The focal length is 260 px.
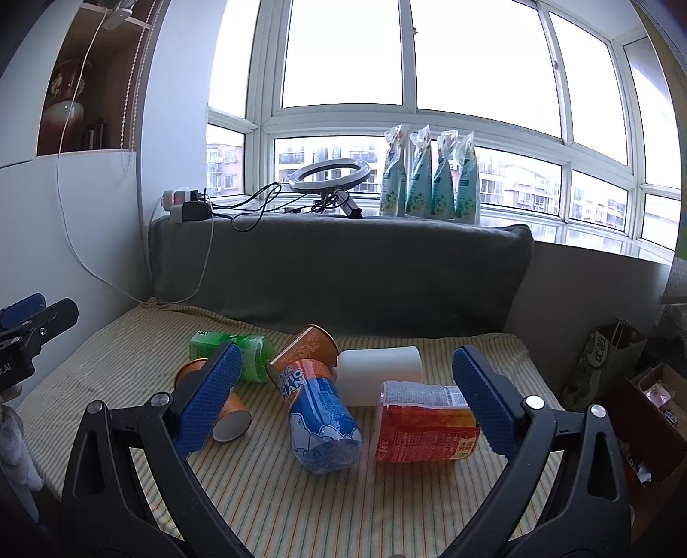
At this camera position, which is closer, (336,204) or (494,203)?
(336,204)

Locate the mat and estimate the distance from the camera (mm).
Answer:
(129, 356), 325 mm

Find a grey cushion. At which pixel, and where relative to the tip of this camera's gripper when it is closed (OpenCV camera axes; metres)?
(339, 271), offset (-0.010, -0.037, 0.337)

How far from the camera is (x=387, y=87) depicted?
39.37 inches

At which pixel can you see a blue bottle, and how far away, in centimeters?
(320, 419), 20.2 centimeters

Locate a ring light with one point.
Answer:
(329, 174)

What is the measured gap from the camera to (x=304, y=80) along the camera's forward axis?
1.029m

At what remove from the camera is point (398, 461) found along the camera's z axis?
0.187m

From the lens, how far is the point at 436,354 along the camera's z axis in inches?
15.00

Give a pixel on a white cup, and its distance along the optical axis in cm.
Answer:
(380,374), 27.0 cm

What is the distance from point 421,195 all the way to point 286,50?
43.91 inches

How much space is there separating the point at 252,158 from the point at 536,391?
1.314 m

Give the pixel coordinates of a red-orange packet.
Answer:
(423, 423)

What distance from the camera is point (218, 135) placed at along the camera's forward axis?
89.3 cm

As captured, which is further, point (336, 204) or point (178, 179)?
point (178, 179)

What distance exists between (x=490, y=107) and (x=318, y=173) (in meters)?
0.939

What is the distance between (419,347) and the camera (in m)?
0.398

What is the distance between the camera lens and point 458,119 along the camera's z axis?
991mm

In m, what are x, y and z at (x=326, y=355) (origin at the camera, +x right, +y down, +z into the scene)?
(-0.024, 0.107, 0.322)

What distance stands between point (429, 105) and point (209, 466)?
4.531 ft

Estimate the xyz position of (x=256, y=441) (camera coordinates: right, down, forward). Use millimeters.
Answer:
(-96, 185, 232)

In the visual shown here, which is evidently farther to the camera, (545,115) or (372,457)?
(545,115)

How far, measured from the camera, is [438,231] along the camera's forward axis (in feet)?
1.408
